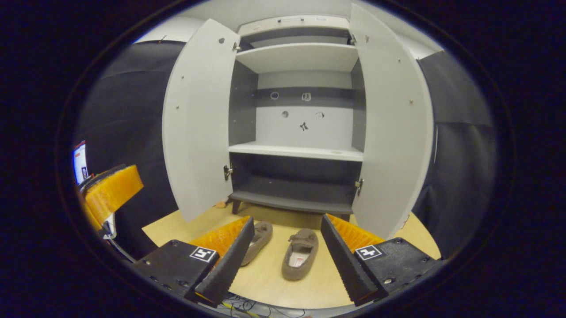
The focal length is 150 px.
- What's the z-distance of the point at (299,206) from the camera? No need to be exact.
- I'd say 45 centimeters.
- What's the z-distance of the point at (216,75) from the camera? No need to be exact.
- I'd say 34 centimeters.
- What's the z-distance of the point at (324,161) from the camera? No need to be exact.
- I'd say 64 centimeters.
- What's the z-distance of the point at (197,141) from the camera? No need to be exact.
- I'd say 34 centimeters.
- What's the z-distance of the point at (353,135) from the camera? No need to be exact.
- I'd say 58 centimeters.
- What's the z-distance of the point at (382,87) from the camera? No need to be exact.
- I'd say 22 centimeters.
